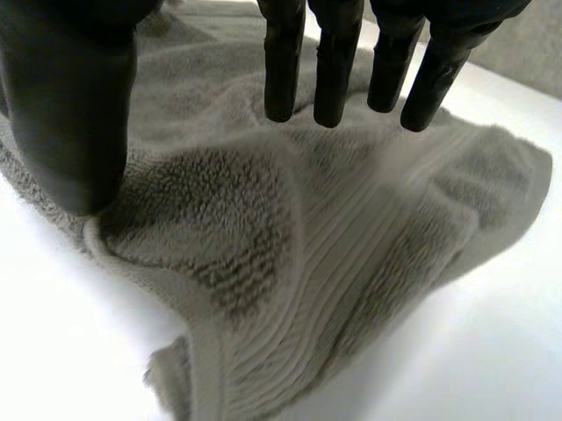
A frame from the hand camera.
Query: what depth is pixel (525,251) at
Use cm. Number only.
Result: 30.3
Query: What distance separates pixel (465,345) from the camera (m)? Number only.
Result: 0.244
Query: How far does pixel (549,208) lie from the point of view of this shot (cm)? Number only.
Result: 34.3
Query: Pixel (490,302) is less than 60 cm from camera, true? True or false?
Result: True.
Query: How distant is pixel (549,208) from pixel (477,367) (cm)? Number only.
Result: 20.4
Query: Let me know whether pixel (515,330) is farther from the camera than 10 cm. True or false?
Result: True.
